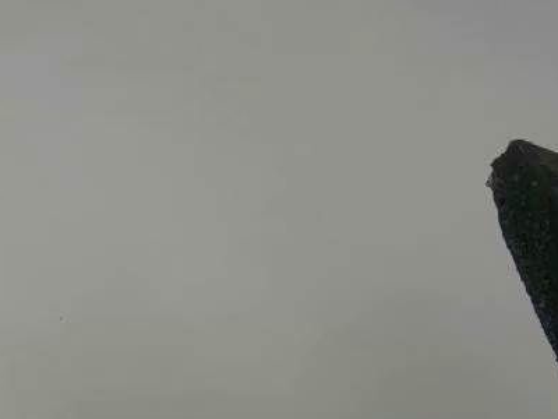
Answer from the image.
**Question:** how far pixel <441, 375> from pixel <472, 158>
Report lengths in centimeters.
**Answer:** 9.4

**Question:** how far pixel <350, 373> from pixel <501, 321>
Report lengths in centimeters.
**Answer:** 5.0

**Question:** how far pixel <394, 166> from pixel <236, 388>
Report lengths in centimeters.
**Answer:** 10.9

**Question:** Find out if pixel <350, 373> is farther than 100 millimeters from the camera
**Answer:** yep

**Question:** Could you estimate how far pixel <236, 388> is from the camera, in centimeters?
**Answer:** 24.9

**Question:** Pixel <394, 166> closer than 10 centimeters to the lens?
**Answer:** nope

